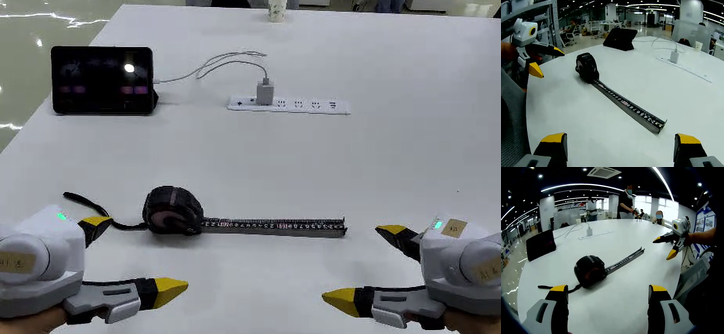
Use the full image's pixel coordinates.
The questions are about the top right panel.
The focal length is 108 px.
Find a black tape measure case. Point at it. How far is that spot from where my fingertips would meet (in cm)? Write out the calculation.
Where the fingertips would meet: pixel (624, 130), depth ≈ 12.5 cm
Black tape measure case: pixel (588, 67), depth ≈ 30.7 cm
Ahead = object depth − fingertip depth = 30.7 − 12.5 = 18.2 cm
Right of the fingertips ≈ -10.2 cm
Down from the fingertips ≈ -10.5 cm
Total distance = √(ahead² + right² + down²) = √(18.2² + (-10.2)² + (-10.5)²) = 23.4 cm
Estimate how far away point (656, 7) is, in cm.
463.6
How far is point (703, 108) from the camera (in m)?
0.222
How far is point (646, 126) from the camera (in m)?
0.196
